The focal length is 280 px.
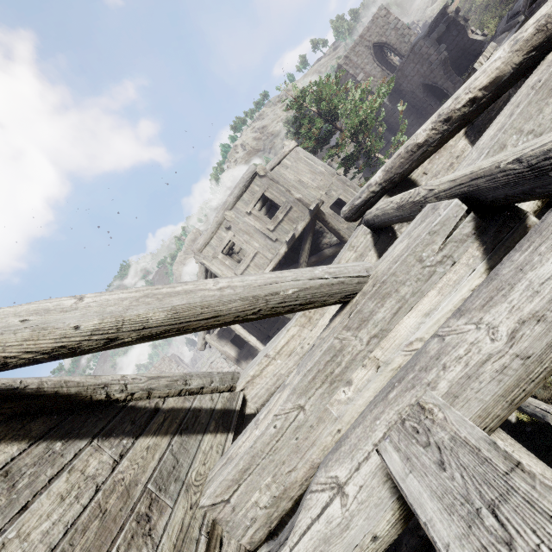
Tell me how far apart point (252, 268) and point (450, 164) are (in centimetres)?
805

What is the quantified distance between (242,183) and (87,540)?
10.9 meters

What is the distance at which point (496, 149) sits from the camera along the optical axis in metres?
2.71

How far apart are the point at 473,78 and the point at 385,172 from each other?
65.0 inches

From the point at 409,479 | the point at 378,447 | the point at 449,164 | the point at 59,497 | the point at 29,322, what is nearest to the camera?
the point at 409,479

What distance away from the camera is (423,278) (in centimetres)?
268

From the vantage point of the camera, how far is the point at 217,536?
2.86 metres

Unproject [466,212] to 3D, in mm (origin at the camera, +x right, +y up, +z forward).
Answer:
(1856, 619, 2693)

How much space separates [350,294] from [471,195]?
1.44 meters

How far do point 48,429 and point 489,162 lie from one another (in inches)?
184

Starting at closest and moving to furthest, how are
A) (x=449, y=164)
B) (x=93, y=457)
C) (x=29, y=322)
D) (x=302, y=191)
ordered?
(x=29, y=322) < (x=93, y=457) < (x=449, y=164) < (x=302, y=191)

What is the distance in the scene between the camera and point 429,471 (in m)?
1.04

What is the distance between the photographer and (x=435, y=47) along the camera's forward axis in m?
18.7

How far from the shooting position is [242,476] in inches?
114

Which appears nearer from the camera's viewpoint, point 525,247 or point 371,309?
point 525,247

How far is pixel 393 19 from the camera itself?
23812 mm

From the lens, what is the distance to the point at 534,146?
191 cm

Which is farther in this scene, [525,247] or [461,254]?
[461,254]

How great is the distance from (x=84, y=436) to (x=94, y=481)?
0.47 metres

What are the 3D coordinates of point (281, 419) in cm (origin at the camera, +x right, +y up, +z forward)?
(6, -147, 282)

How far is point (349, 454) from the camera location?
1.39m

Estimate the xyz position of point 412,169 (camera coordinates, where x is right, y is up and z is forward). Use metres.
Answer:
(2.31, 1.80, 4.66)

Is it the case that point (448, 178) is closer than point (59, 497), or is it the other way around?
point (59, 497)
